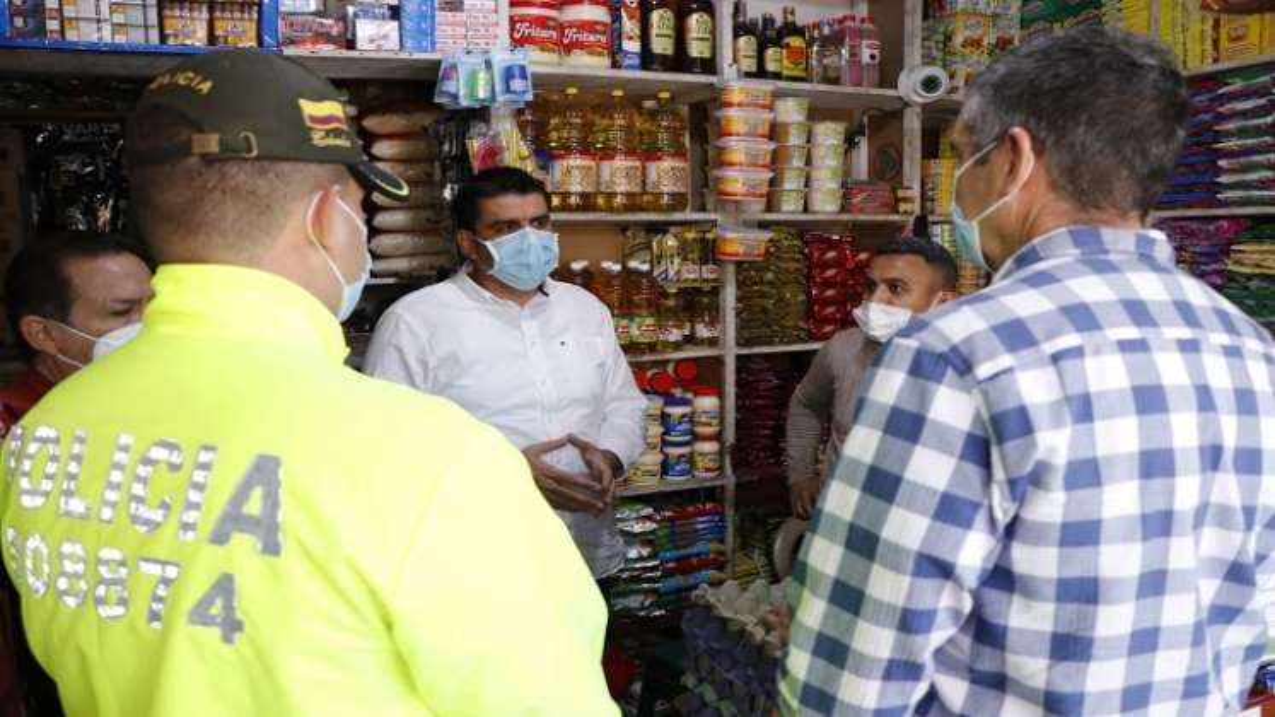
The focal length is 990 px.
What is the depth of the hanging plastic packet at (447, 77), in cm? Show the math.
Edge pixels: (450, 53), (446, 108)
Actual span ≈ 16.7 cm
Span in pixels = √((450 − 446)² + (108 − 53)²) = 55 px
Distance from the camera = focal length × actual span ÷ span in pixels = 990 × 16.7 ÷ 55 = 300.6 cm
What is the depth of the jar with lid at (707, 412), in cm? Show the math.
Edge pixels: (706, 386), (705, 439)
Actual span ≈ 20.4 cm
Span in pixels = √((706 − 705)² + (439 − 386)²) = 53 px
Distance from the camera = focal length × actual span ÷ span in pixels = 990 × 20.4 ÷ 53 = 381.1 cm
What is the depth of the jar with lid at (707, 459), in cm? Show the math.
Edge pixels: (707, 439), (707, 478)
Actual span ≈ 14.9 cm
Span in pixels = 478 − 439 = 39 px
Distance from the camera = focal length × actual span ÷ span in pixels = 990 × 14.9 ÷ 39 = 378.2 cm
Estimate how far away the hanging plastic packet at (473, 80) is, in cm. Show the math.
Edge pixels: (474, 52), (477, 108)
Actual span ≈ 16.9 cm
Span in pixels = √((477 − 474)² + (108 − 52)²) = 56 px
Distance from the camera = focal length × actual span ÷ span in pixels = 990 × 16.9 ÷ 56 = 298.8 cm
